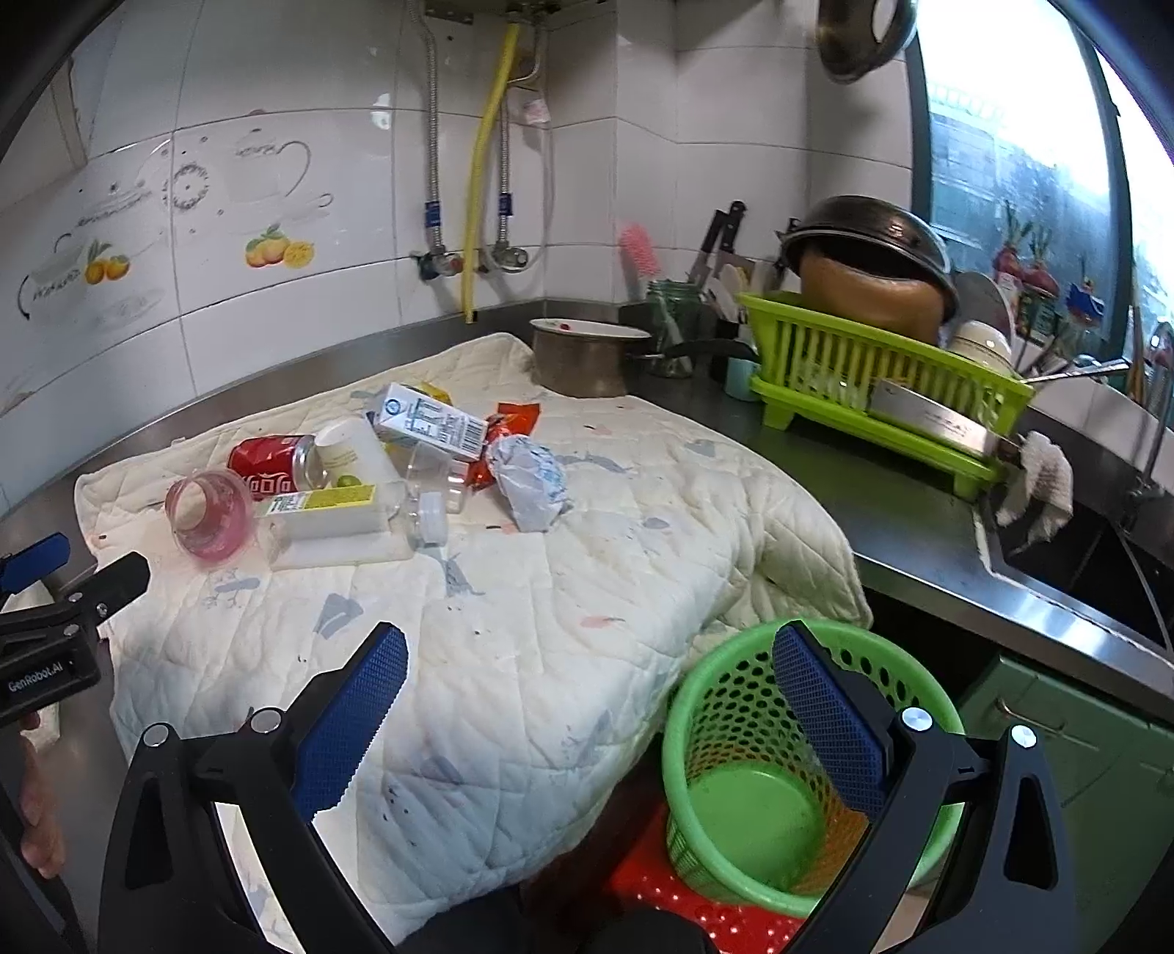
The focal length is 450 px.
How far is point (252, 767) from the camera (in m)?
0.05
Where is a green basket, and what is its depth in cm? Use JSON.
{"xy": [734, 704], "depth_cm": 39.0}
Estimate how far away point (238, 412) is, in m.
0.43
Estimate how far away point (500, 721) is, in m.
0.22
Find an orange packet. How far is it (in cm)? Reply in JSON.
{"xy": [514, 422], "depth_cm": 43.2}
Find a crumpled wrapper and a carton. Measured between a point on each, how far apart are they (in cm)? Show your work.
Crumpled wrapper: pixel (529, 481), depth ~ 35.6 cm
Carton: pixel (430, 422), depth ~ 38.5 cm
Gap across the image ~ 11.0 cm
Depth gap = 38.5 - 35.6 = 2.9 cm
Distance = sqrt(gap across the image**2 + depth gap**2) = sqrt(11.0**2 + 2.9**2) = 11.4 cm
